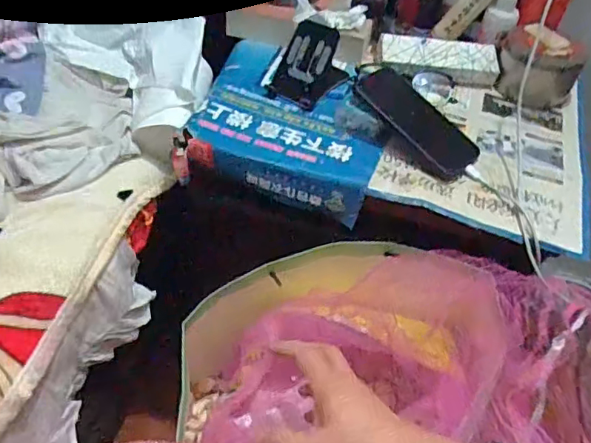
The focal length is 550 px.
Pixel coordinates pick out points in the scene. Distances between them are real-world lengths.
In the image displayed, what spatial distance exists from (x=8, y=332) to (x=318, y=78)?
0.46m

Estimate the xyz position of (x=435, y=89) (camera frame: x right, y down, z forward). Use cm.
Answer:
(18.9, -17.9, 75.1)

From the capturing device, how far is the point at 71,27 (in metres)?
0.79

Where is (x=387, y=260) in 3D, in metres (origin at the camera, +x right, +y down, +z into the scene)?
(0.105, 0.044, 0.632)

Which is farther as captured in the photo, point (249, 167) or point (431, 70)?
point (431, 70)

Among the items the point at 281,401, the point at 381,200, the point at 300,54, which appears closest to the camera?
the point at 281,401

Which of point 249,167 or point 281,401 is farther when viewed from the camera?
point 249,167

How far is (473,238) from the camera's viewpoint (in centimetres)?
59.9

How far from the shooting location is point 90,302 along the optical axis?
0.63 meters

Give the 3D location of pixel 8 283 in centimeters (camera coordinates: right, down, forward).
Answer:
(-30.0, 6.5, 57.9)

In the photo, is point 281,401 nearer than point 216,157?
Yes

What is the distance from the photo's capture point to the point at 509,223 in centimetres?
59.4

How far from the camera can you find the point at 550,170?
0.66 meters

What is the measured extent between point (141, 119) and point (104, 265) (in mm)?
201

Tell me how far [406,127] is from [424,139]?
2.6 centimetres

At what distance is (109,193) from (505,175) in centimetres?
46.6

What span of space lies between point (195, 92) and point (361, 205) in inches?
10.08

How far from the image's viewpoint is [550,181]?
2.103 feet

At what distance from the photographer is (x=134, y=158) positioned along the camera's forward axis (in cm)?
70.4

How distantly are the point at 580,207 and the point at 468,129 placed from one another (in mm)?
163

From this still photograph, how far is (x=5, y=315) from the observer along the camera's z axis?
0.56 m

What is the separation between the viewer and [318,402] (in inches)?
16.21

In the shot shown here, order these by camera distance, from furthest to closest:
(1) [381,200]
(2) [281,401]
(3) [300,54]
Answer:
(3) [300,54]
(1) [381,200]
(2) [281,401]
